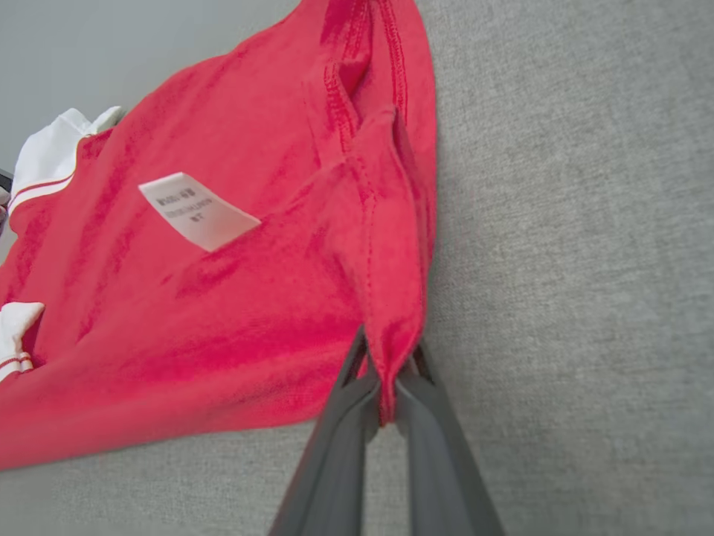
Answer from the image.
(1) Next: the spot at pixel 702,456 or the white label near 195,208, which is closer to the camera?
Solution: the spot at pixel 702,456
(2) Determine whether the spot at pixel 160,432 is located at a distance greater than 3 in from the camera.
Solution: yes
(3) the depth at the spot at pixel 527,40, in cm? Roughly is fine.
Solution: roughly 13 cm
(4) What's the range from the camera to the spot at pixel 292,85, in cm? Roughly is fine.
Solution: roughly 20 cm
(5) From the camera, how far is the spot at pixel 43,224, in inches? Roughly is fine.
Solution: roughly 12 in
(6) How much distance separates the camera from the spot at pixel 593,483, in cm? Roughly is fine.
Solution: roughly 8 cm
